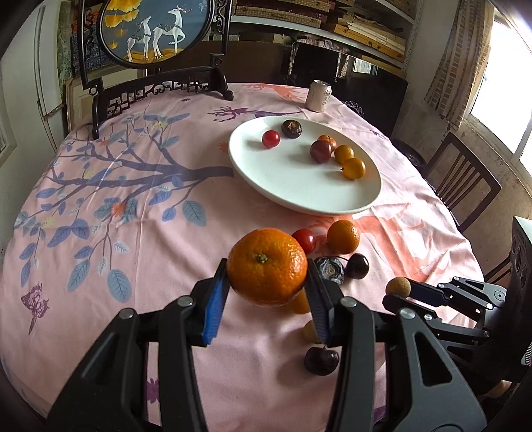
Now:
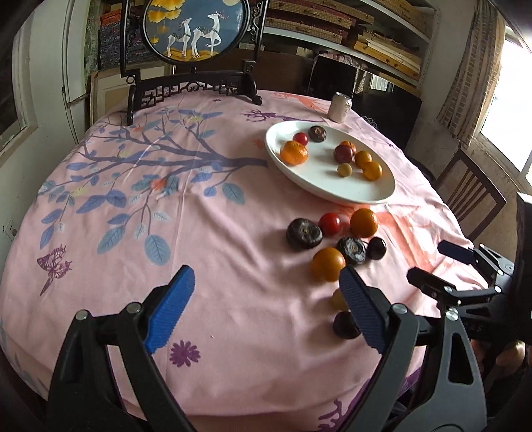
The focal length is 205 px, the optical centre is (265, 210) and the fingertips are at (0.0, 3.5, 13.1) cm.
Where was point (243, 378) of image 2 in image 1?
[210, 414]
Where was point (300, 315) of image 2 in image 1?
[268, 351]
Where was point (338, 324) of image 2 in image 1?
[309, 360]
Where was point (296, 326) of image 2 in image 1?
[263, 363]
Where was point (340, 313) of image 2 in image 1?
[313, 348]
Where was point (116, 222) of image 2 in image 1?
[81, 256]
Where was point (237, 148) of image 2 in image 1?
[200, 156]
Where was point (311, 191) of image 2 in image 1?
[280, 203]
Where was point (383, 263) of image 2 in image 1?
[367, 281]
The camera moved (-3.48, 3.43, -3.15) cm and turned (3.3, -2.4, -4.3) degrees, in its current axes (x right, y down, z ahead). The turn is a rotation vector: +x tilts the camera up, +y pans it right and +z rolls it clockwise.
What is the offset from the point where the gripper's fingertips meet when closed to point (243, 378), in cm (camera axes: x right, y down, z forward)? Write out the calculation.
Same point in image 1: (210, 414)
Lens distortion: too large to triangulate
Depth by eye ≈ 12.3 cm
Right of the camera ≈ -1.8 cm
Down from the camera ≈ 13.6 cm
From the fingertips = (right, down, depth) - fingertips = (-1.8, 13.6, 12.3) - (0.0, 3.5, 13.1) = (-1.8, 10.1, -0.8) cm
Between the fingers? no
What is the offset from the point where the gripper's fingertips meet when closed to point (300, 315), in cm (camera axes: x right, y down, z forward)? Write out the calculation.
Same point in image 1: (268, 351)
Lens distortion: too large to triangulate
Depth by eye ≈ 17.5 cm
Right of the camera ≈ 3.3 cm
Down from the camera ≈ 9.9 cm
From the fingertips = (right, down, depth) - fingertips = (3.3, 9.9, 17.5) - (0.0, 3.5, 13.1) = (3.3, 6.4, 4.4) cm
Between the fingers? no
